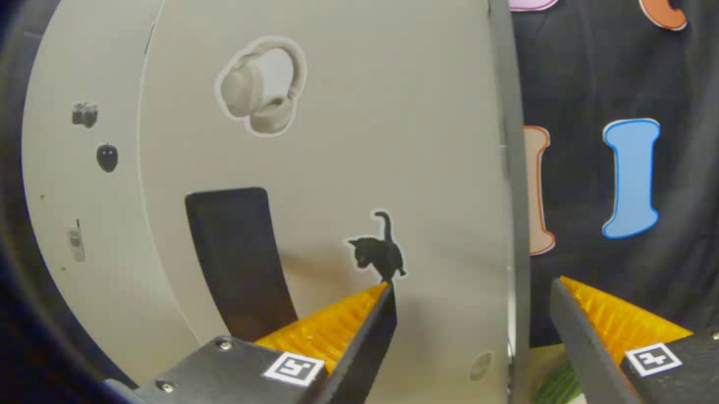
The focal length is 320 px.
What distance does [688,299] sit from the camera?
0.474m

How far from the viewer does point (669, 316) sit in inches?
19.82

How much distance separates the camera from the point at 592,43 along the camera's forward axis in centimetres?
43.9

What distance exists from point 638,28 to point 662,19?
10.1 centimetres

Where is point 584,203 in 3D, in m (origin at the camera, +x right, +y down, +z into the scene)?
(0.457, 0.019, 0.529)

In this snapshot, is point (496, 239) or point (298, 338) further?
point (496, 239)

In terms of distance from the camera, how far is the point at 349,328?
0.118m

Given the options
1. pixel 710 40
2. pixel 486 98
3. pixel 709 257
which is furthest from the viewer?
pixel 709 257

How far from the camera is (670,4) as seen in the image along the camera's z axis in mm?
326

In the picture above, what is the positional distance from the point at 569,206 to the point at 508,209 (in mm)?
402

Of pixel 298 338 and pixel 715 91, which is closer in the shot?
pixel 298 338

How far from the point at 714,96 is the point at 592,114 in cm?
39.1

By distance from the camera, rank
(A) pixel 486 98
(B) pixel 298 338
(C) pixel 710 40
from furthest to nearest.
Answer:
(C) pixel 710 40 > (A) pixel 486 98 > (B) pixel 298 338

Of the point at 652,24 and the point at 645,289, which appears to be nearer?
the point at 652,24

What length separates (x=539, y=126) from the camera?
521 mm

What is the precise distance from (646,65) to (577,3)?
23.2cm

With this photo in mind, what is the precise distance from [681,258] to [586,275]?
281mm

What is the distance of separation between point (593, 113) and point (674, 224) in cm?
38.3

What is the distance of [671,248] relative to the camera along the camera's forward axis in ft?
1.548

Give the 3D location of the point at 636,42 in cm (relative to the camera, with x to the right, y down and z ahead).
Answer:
(58.0, -39.1, 40.0)

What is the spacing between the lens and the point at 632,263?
20.45 inches

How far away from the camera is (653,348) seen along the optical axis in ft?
0.178

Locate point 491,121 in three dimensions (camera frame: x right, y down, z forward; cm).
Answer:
(11.0, -7.8, 24.1)
